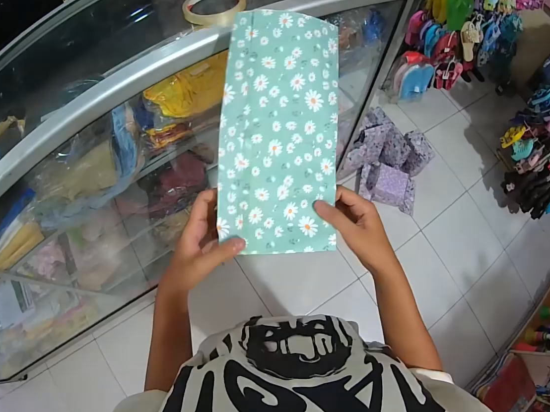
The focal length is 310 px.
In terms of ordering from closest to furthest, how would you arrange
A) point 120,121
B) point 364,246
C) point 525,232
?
point 364,246 → point 120,121 → point 525,232

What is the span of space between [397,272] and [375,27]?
20.17 inches

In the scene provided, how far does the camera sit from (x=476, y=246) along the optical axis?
4.419 ft

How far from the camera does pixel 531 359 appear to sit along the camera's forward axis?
0.817 m

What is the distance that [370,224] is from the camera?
33.9 cm

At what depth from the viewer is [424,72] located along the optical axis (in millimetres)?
1285

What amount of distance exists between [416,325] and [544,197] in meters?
1.338

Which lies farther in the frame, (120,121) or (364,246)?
(120,121)

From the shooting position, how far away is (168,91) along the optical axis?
518 mm

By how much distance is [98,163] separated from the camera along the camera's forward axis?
44.7 centimetres

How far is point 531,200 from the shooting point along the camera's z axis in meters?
1.119

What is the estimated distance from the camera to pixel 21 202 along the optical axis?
1.261ft

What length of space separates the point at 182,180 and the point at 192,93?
27.5cm

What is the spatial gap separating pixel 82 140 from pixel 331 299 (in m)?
1.120

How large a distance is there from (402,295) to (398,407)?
166 mm

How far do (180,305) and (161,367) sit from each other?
0.087 meters

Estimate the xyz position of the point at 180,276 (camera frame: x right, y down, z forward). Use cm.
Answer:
(-10.3, 7.5, 31.3)

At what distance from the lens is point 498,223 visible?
1.353 meters

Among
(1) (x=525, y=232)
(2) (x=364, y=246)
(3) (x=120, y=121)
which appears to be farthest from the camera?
(1) (x=525, y=232)

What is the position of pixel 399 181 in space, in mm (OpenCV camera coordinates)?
(577, -119, 1335)

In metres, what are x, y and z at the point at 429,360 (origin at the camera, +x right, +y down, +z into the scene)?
(0.202, 0.200, 0.323)
